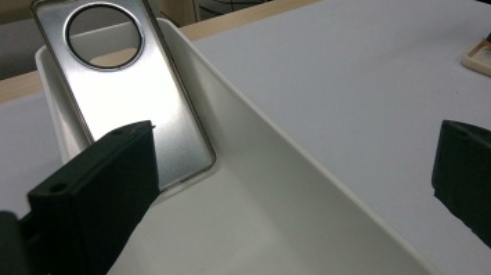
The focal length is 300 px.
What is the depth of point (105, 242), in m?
0.065
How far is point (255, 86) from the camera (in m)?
0.344
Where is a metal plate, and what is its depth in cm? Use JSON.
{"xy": [125, 93], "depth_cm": 23.1}
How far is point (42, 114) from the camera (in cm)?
30.8
